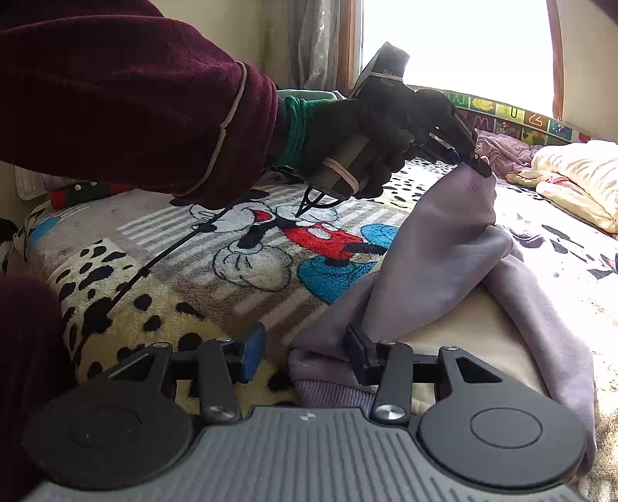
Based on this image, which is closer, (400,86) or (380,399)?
(380,399)

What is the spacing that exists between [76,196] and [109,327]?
402mm

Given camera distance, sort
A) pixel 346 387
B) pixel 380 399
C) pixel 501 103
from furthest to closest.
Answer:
pixel 501 103 → pixel 346 387 → pixel 380 399

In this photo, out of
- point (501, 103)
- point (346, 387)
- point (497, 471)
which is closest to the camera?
point (497, 471)

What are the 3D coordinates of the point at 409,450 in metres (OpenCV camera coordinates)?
(0.020, 0.037, 0.045)

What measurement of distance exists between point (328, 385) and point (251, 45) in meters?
2.479

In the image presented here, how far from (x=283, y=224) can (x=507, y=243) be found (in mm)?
235

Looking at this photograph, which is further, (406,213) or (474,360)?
(406,213)

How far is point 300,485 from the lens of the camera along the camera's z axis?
3.8cm

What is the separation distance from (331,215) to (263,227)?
0.313 feet

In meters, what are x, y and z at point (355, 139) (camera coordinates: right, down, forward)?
(0.044, -0.107, 0.235)

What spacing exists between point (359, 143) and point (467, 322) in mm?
172

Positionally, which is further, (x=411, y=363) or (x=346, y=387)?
(x=346, y=387)

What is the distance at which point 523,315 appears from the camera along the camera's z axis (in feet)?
0.533

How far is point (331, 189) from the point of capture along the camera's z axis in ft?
0.804

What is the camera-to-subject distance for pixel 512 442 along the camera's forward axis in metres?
0.039

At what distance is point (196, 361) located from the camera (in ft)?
0.275

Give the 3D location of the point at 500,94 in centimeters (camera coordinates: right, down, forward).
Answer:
(116.7, -99.7, 120.4)

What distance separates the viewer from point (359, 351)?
4.04 inches

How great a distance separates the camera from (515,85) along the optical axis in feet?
3.667

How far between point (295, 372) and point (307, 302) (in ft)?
0.231

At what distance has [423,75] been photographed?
1.449 meters

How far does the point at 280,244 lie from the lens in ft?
0.923
